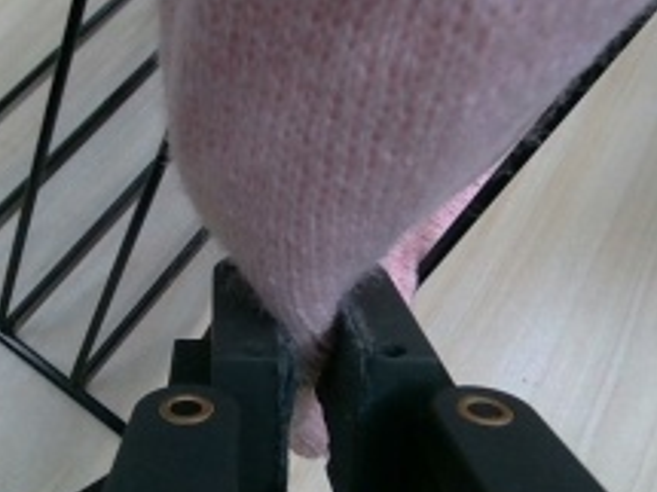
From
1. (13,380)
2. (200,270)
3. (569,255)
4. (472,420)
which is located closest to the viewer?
(472,420)

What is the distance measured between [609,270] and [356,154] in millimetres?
243

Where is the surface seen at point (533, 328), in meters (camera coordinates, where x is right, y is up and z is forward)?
(0.078, -0.032, 0.269)

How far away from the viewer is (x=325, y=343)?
94mm

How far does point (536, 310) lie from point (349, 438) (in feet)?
0.677

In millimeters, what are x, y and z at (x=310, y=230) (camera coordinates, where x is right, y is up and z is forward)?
(-2, 2, 81)

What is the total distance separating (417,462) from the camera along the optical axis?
8.0 centimetres

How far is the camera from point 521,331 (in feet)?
0.877

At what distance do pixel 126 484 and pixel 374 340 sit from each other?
0.035m

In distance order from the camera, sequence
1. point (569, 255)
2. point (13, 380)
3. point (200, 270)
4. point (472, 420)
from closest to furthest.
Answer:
1. point (472, 420)
2. point (13, 380)
3. point (200, 270)
4. point (569, 255)

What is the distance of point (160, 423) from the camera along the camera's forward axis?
0.068 metres

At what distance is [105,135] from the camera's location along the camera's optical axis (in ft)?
0.841

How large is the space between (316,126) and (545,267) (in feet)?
0.749

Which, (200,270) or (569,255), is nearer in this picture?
(200,270)

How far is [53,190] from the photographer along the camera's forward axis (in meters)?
0.242

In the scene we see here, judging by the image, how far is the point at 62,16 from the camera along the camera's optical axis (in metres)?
0.274

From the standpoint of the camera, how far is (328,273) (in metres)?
0.087

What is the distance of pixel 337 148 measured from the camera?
7.3 centimetres

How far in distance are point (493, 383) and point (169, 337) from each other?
0.121 metres

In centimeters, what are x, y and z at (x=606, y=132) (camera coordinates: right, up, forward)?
(12.2, 5.0, 31.7)

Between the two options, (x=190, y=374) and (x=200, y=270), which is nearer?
(x=190, y=374)

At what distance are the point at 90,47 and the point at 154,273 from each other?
0.106m
